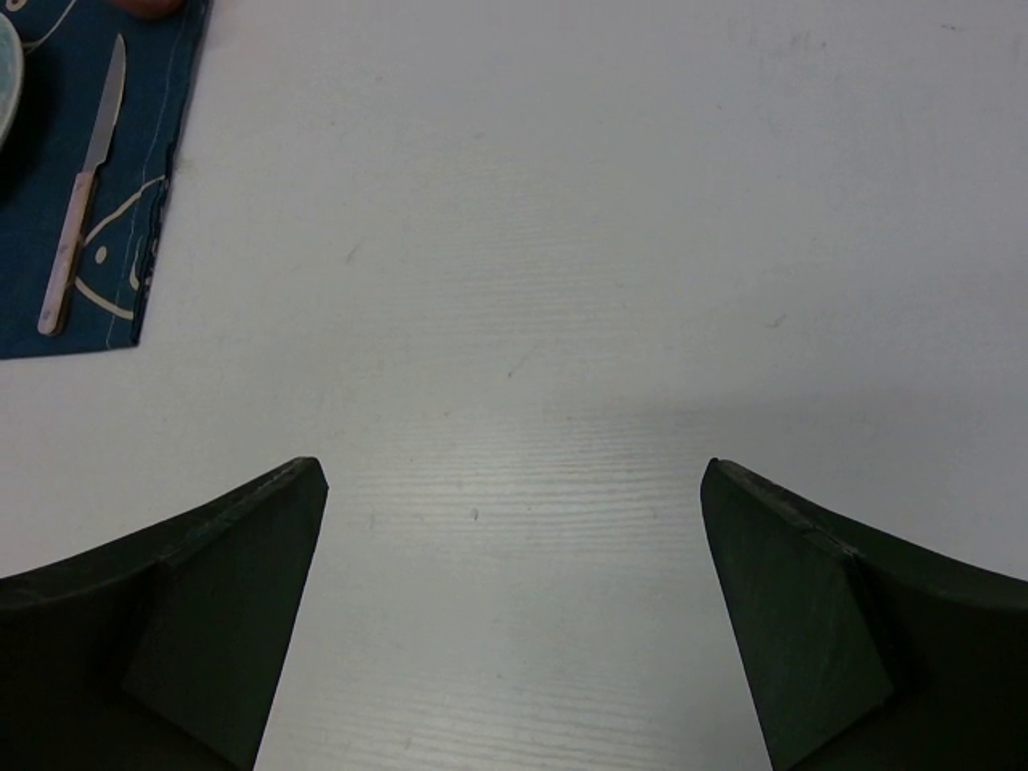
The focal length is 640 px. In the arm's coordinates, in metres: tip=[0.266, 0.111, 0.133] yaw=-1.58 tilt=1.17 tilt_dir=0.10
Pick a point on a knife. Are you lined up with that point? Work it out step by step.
Knife: at (55, 301)
Going straight down, the gripper lands at: (594, 520)
Offset right in the image ~ -0.328 m
Offset up in the image ~ 0.140 m
Image right, in the arm's axes = (cos(yaw), sin(yaw)) = (cos(-1.58), sin(-1.58)) = (-0.009, -1.000)
Image up, in the arm's axes = (-sin(yaw), cos(yaw)) = (1.000, -0.009)
Move = offset right * image right + offset up * image up = -0.328 * (-0.009, -1.000) + 0.140 * (1.000, -0.009) = (0.143, 0.327) m
New position = tip + move = (0.266, 0.111) + (0.143, 0.327) = (0.409, 0.438) m
Length of the move = sqrt(0.143**2 + 0.327**2) = 0.357 m
Lined up (within 0.02 m)? 0.357 >= 0.02, so no
